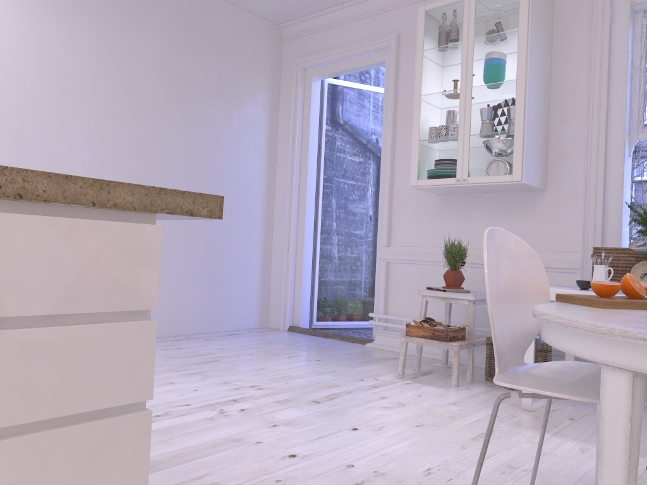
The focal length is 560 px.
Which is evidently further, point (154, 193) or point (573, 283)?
point (573, 283)

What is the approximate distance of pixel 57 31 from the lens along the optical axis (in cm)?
386

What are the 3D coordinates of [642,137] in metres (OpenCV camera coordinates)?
(1.99, -0.65, 3.50)

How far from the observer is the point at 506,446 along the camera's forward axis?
2254mm

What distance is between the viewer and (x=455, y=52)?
12.4ft

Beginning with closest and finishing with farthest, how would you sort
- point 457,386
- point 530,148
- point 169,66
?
point 457,386
point 530,148
point 169,66

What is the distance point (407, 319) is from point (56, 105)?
296 cm

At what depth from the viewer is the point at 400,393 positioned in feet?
10.0

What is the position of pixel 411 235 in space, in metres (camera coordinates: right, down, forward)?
(0.69, -0.05, 4.42)

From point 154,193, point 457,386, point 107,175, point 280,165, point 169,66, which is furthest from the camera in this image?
point 280,165

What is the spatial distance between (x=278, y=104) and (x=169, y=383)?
3252 millimetres

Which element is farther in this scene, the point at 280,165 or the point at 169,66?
the point at 280,165

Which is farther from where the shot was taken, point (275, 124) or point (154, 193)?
point (275, 124)

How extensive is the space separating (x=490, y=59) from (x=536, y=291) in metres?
2.37

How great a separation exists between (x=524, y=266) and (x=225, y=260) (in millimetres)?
3625

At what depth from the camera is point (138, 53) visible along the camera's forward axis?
14.2 feet

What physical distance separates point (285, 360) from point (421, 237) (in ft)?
4.68

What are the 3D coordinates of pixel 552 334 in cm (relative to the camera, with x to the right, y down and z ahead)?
(53, 21, 129)

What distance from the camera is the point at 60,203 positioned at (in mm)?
839

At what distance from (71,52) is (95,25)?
0.29 metres

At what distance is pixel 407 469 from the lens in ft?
6.44

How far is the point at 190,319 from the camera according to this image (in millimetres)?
4739

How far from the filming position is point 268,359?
151 inches
